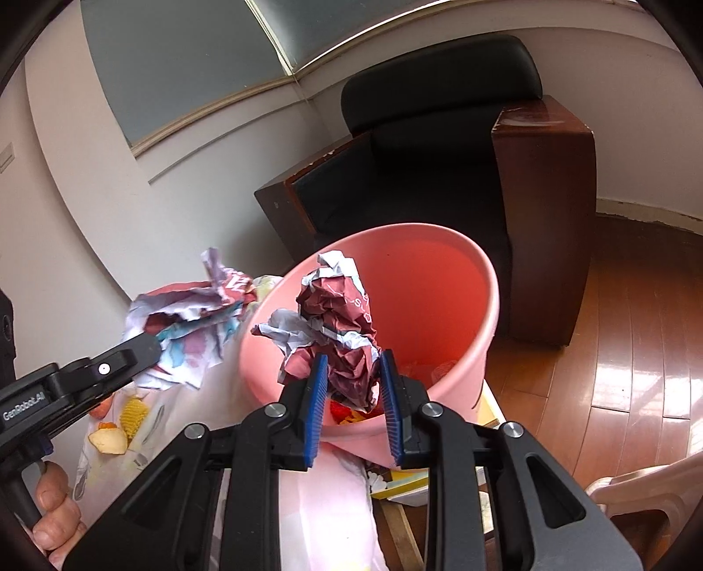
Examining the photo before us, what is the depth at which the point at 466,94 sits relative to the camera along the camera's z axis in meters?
0.67

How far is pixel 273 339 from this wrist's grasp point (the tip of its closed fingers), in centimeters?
4.6

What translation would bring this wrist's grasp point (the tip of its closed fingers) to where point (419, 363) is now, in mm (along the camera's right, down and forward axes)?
(96, 72, 246)

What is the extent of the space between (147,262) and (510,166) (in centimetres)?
96.4

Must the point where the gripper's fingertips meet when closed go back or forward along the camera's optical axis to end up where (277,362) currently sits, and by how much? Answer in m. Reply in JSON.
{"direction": "forward", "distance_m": 0.121}

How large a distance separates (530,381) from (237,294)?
668mm

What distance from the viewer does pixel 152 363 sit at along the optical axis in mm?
115

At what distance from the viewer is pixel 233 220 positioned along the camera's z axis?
1.10 metres

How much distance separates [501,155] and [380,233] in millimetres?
265

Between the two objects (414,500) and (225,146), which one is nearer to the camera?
(414,500)

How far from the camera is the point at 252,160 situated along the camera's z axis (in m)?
1.10

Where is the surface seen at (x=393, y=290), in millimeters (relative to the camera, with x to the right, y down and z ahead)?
(48, 1, 318)

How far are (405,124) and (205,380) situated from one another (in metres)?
0.98

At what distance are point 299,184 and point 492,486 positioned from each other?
78.7 cm

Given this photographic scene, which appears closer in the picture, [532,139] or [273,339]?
[273,339]

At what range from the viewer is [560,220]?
1.156 ft

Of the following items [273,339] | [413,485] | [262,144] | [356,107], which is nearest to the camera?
[273,339]

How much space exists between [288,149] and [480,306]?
4.353ft

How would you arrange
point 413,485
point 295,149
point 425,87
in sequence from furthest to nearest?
point 295,149, point 425,87, point 413,485

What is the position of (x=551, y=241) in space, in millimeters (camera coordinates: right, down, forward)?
(363, -87, 391)

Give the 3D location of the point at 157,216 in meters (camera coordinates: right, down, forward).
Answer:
(-0.619, -0.231, 0.672)

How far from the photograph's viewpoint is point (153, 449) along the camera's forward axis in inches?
8.33

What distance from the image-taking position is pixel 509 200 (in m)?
0.39

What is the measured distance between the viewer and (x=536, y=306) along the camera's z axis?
0.51 meters

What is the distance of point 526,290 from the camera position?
0.50m

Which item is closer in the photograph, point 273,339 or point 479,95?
point 273,339

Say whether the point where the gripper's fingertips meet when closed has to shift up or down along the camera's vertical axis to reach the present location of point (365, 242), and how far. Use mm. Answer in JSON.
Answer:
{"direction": "up", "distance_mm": 88}
